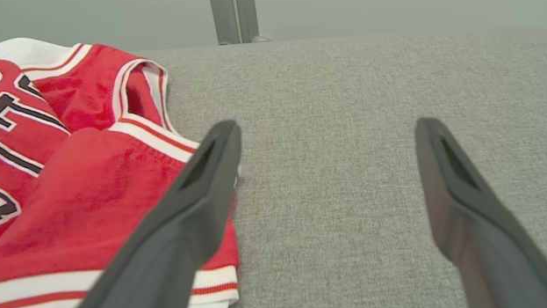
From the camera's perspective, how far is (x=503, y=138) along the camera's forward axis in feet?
0.947

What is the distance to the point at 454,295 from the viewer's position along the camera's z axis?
207 mm

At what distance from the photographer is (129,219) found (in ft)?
0.742

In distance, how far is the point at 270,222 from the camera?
251 millimetres

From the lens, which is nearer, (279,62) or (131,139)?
(131,139)

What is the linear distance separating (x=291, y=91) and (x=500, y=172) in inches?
6.64

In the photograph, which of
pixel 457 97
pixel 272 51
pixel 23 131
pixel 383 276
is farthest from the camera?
pixel 272 51

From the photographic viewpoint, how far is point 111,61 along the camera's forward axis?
37.5 centimetres

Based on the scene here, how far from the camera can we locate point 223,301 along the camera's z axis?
0.210 metres

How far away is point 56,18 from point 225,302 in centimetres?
70.6

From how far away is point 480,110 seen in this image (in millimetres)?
316

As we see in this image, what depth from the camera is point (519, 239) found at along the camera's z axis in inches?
2.78

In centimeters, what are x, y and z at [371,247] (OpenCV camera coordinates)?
(5.2, 4.9, 23.2)

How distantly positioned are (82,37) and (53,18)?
54 mm

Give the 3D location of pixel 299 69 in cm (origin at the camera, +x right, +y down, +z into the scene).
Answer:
(2.4, -7.6, 38.9)

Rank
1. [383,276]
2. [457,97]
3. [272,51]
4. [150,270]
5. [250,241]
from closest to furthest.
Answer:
[150,270] → [383,276] → [250,241] → [457,97] → [272,51]

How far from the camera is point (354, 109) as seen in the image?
326 millimetres

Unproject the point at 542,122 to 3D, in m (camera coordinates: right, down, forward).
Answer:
(0.195, -0.022, 0.299)

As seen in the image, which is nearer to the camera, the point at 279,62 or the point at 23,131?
the point at 23,131

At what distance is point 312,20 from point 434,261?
1.938ft

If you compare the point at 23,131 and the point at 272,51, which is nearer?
the point at 23,131

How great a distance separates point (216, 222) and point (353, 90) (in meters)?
0.279

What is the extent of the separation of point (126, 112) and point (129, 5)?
0.494m
